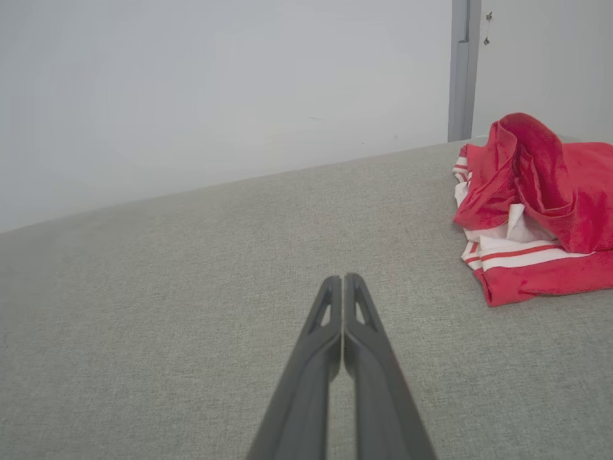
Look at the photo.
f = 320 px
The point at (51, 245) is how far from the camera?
46.3 cm

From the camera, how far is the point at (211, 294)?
29.3 cm

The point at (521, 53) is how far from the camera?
60.4 cm

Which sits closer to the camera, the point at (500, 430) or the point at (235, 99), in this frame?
the point at (500, 430)

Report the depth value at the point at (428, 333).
21.7 cm

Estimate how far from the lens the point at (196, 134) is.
63.6 cm

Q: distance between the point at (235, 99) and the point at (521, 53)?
59.1 cm

